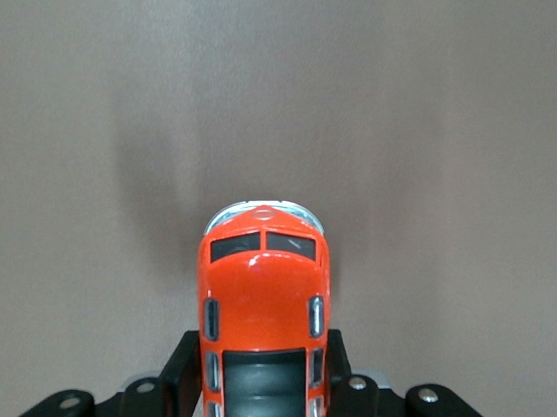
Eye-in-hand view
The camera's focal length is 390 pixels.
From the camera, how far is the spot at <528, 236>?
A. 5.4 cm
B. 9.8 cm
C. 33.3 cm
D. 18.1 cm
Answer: D
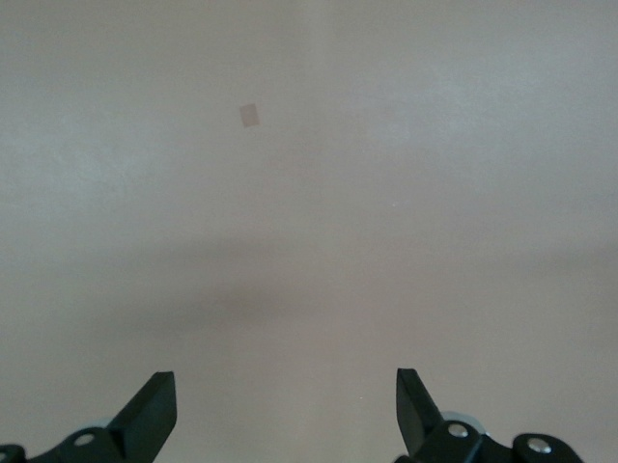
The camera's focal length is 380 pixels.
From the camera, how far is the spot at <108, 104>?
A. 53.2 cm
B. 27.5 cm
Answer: A
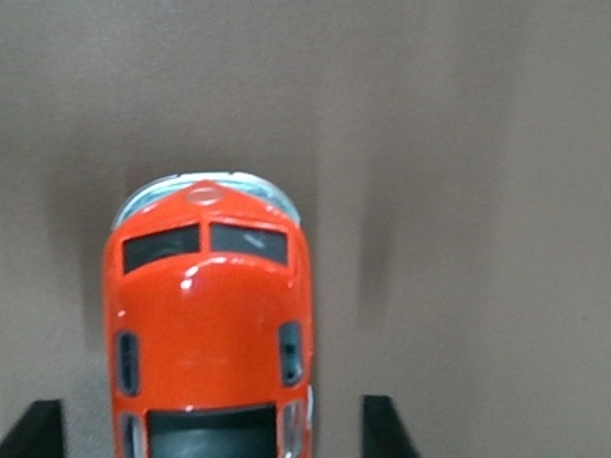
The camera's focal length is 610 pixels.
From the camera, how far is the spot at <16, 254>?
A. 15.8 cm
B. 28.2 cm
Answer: A
